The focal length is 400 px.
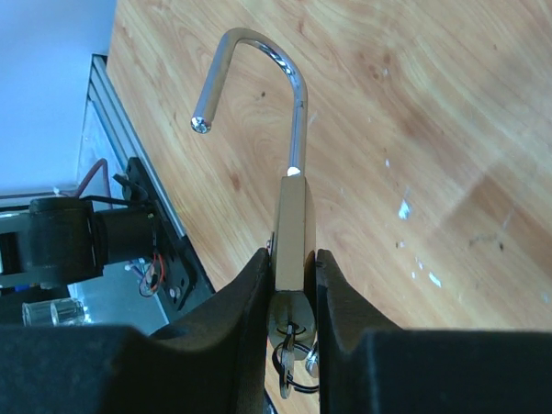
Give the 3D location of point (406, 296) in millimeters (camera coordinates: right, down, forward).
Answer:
(76, 52, 223)

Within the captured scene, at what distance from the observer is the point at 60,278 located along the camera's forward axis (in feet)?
1.325

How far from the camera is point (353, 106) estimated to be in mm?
239

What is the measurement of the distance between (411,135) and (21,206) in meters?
0.754

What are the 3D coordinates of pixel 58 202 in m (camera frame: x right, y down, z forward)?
(-0.215, -0.005, 0.413)

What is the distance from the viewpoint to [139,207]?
48.1 cm

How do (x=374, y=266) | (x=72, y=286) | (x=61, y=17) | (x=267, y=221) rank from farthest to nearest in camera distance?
1. (x=72, y=286)
2. (x=61, y=17)
3. (x=267, y=221)
4. (x=374, y=266)

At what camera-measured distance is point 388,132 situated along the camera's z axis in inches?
8.69

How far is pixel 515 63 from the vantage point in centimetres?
16.4

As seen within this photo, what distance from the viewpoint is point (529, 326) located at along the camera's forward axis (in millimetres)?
171

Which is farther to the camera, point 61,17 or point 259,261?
point 61,17

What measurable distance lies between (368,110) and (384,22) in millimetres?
49

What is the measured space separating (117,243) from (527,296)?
0.398 metres

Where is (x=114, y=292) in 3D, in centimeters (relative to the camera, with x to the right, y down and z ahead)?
(-26.3, 14.1, 67.5)

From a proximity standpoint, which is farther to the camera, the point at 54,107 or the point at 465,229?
the point at 54,107

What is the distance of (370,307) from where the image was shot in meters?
0.088

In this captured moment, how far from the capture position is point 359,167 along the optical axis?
0.788 feet

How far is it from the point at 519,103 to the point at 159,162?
39.8 centimetres

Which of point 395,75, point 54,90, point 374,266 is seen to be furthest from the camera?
point 54,90

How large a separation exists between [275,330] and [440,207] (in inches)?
4.89

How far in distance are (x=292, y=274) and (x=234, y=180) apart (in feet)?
0.807

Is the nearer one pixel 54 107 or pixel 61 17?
pixel 61 17

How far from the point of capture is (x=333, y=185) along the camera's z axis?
0.850ft
